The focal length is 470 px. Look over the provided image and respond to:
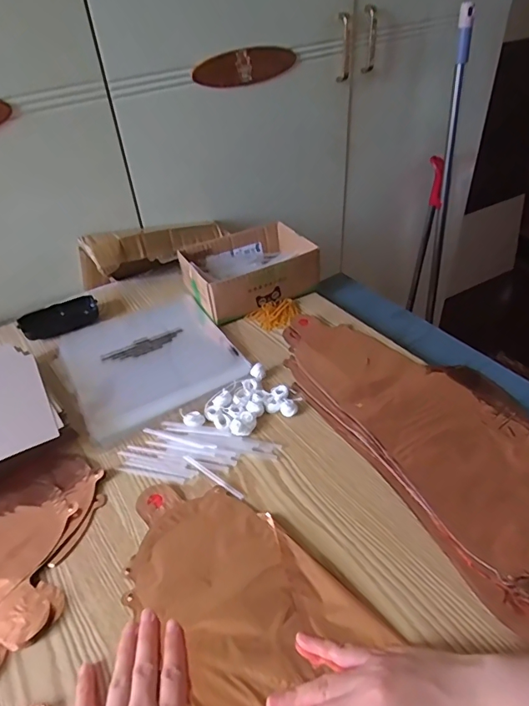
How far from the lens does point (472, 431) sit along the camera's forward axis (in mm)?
501

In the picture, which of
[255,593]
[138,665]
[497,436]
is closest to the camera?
[138,665]

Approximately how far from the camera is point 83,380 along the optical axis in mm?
598

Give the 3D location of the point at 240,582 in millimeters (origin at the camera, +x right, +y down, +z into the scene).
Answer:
(-20, 196, 398)

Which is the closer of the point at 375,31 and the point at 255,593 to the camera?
the point at 255,593

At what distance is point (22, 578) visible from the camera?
1.333 feet

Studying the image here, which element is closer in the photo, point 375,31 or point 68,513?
point 68,513

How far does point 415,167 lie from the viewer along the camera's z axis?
3.598ft

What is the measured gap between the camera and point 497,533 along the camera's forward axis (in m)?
0.42

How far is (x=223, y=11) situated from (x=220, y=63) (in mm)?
364

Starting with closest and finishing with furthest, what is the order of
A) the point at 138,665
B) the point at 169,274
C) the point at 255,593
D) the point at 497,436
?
the point at 138,665, the point at 255,593, the point at 497,436, the point at 169,274

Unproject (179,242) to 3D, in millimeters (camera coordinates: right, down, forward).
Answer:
(-143, -187, 790)

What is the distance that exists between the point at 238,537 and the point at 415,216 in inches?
38.99

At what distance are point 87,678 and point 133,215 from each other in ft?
2.11

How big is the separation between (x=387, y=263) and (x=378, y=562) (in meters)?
0.99

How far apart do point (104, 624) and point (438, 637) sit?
26.4 centimetres

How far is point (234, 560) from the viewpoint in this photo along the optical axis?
0.41 meters

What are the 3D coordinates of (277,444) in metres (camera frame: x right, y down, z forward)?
(0.014, 0.100, 0.510)

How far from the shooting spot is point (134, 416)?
1.814 ft

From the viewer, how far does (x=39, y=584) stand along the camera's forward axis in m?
0.41

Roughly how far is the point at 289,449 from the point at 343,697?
0.23 m

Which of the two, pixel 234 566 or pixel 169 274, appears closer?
pixel 234 566

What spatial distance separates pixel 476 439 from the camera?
1.612ft
